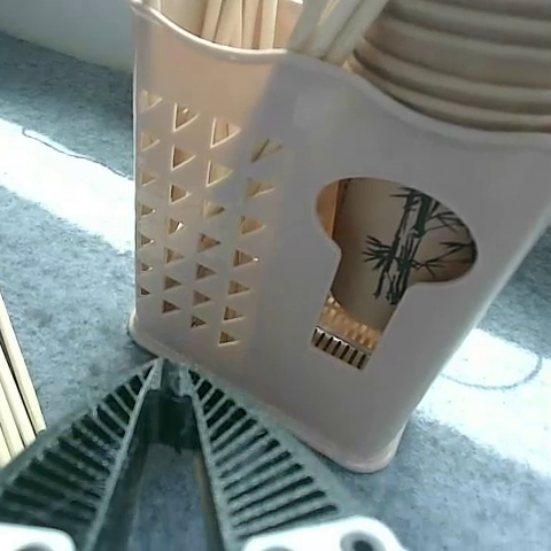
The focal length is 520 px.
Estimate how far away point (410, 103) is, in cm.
13.1
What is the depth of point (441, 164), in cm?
13.5
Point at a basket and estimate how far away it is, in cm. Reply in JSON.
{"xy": [239, 257], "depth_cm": 19.7}
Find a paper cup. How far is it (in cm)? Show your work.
Position in the image: (400, 238)
Endpoints: (341, 248), (468, 268)
Size in the image = sqrt((468 - 341)^2 + (268 - 248)^2) = 129 px
Real size: about 4.0 cm
Depth = focal length * real size / size in the image = 520 * 4.0 / 129 = 16.1 cm
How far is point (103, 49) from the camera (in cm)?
53.4
